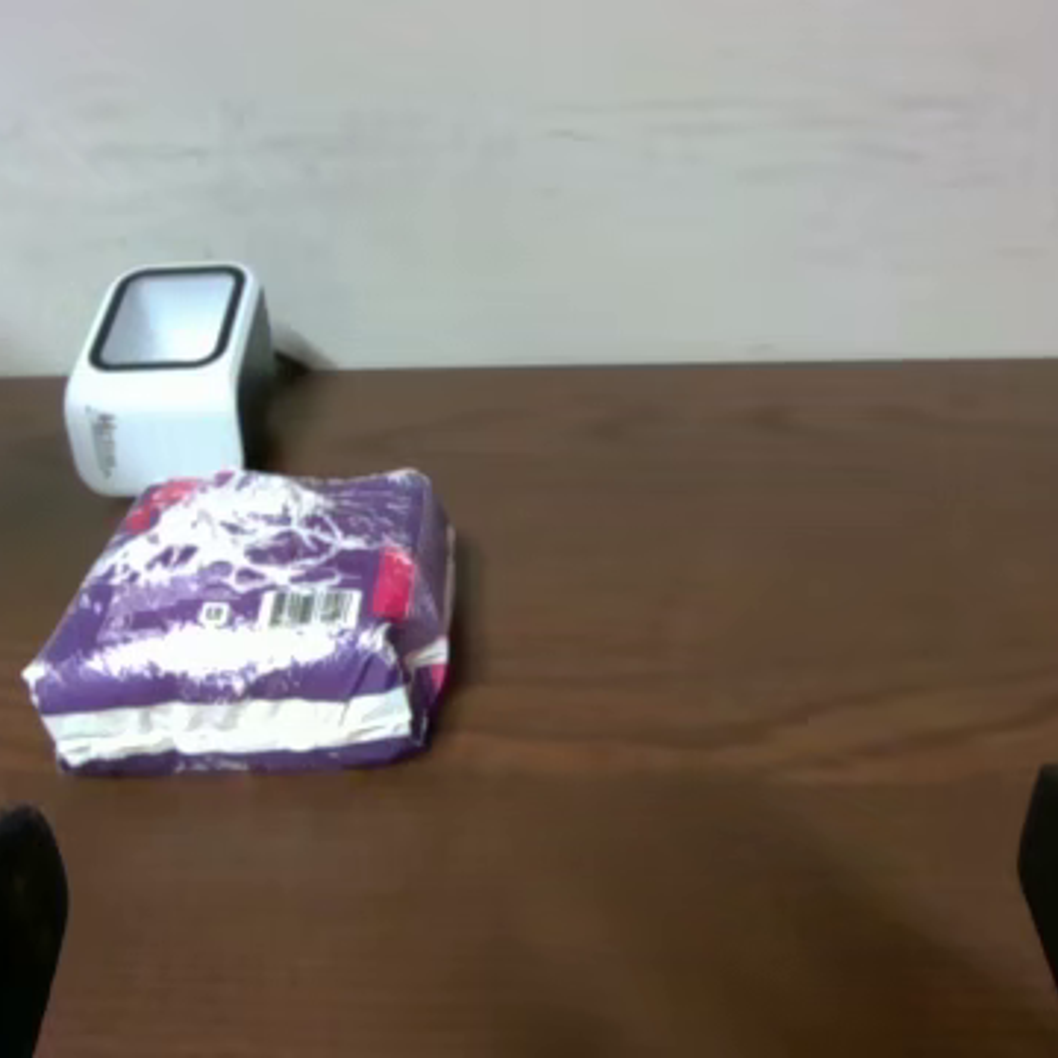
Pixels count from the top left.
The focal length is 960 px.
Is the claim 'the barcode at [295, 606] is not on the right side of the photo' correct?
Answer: yes
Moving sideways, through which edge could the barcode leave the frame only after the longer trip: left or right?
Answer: right
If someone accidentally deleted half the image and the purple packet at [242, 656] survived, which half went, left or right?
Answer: right
